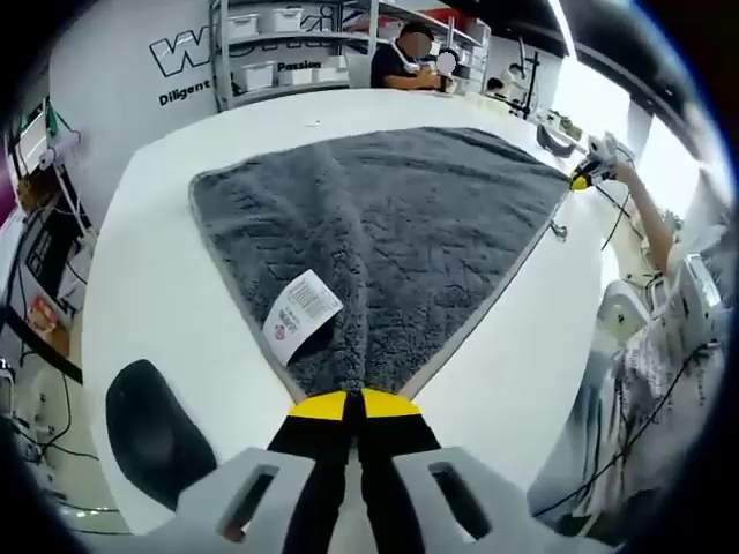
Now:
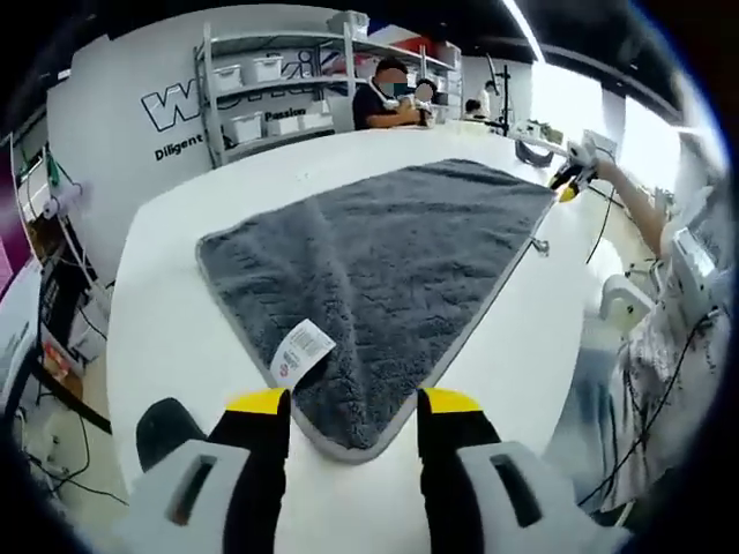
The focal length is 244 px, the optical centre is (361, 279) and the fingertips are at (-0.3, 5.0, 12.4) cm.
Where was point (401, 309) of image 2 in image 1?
[416, 271]
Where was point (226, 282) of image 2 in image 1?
[220, 224]
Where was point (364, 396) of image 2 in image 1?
[364, 374]
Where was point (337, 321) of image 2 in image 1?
[345, 277]
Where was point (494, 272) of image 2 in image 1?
[515, 248]
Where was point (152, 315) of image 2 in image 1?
[138, 260]
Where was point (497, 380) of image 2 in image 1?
[507, 365]
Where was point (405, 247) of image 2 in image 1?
[424, 204]
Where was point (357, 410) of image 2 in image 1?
[359, 390]
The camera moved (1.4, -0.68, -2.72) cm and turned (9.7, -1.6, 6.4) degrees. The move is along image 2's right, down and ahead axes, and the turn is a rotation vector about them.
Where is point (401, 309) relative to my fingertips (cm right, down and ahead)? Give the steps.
In image 1: (416, 271)
Lens distortion: small
Corrected for the turn = (416, 271) rotated by (-9.7, 1.6, -6.4) degrees = (425, 306)
Shift in x = 425 - 401 = 24 px
Pixels from centre = 425 - 361 = 64 px
Depth = (focal length * move right - pixels from centre * move ahead) / shift = (244 * 1.4 - 64 * (-2.72)) / 24 = (341.6 - (-174.08)) / 24 = 515.68 / 24 = 21.5 cm
Right of the camera ~ 3.5 cm
Down from the camera ~ 2.8 cm
From the fingertips = (right, down, depth) - fingertips = (3.5, 2.8, 21.5) - (-0.3, 5.0, 12.4) = (3.8, -2.2, 9.1) cm
Would closing now pinch that exact spot? no
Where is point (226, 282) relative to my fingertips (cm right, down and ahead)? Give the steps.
In image 1: (220, 224)
Lens distortion: too large to triangulate
Depth ~ 23.5 cm
Right of the camera ~ -14.5 cm
Down from the camera ~ 0.3 cm
From the fingertips = (right, down, depth) - fingertips = (-14.5, 0.3, 23.5) - (-0.3, 5.0, 12.4) = (-14.2, -4.7, 11.1) cm
Would closing now pinch that exact spot? no
